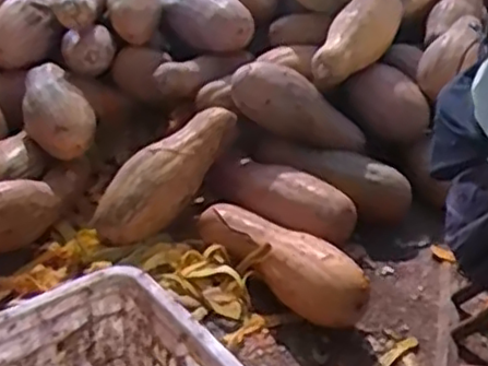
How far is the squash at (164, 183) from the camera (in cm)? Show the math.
Edge pixels: (101, 239), (230, 110)
True size: about 34.2 cm
Size in pixels = sqrt((230 - 101)^2 + (239 - 110)^2) = 182 px
Focal length: about 710 px
Distance from the camera = focal length * true size / size in pixels = 710 * 34.2 / 182 = 133.4 cm
